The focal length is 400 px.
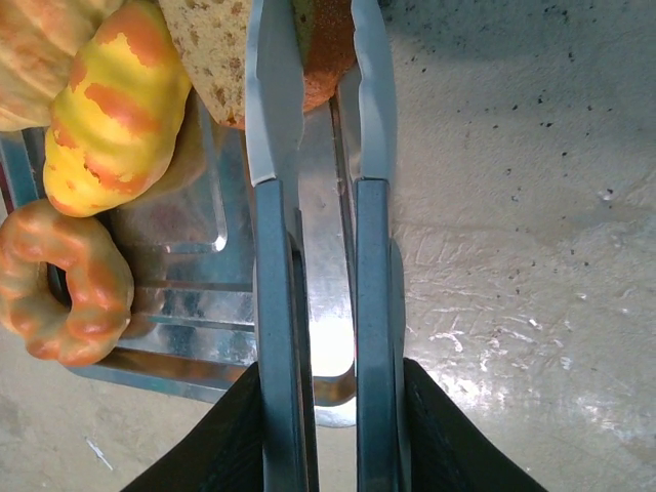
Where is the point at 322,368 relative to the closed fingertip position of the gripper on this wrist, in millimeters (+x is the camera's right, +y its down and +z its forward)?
(-4, 29, 103)

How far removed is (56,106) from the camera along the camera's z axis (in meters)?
0.175

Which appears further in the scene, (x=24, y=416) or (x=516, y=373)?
(x=24, y=416)

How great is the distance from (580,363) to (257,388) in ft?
0.428

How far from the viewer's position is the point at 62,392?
31.4 centimetres

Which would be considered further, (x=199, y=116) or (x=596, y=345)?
(x=199, y=116)

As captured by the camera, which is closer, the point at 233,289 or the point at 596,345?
the point at 596,345

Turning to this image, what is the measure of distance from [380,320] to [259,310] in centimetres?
2.4

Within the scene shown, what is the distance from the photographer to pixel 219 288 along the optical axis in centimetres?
22.0

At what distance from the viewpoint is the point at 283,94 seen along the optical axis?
0.101 meters

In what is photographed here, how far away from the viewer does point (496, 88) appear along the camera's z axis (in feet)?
0.461

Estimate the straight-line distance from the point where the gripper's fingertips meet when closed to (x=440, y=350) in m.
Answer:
0.091

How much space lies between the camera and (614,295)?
140 mm

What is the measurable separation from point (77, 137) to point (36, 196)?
0.121 m

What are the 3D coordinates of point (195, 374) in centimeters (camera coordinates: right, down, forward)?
(-7.6, 7.5, 22.9)

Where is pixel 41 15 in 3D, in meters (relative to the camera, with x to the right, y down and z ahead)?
(-0.125, -0.099, 0.173)

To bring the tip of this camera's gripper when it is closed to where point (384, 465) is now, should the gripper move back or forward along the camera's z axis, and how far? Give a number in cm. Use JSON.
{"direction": "back", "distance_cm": 2.2}

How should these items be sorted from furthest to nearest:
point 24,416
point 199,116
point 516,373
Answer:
point 24,416 → point 199,116 → point 516,373

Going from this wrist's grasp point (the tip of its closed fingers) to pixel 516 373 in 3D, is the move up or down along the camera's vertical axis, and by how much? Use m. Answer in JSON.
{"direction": "down", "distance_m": 0.020}

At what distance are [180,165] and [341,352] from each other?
4.95 inches

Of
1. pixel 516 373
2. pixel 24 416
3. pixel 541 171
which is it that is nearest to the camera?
pixel 541 171

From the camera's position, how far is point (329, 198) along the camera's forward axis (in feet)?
0.581

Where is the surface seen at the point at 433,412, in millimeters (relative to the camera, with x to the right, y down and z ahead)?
(18, 29, 68)

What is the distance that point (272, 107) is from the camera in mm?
94

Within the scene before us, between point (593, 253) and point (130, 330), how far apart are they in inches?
10.16

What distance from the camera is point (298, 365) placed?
7.9 cm
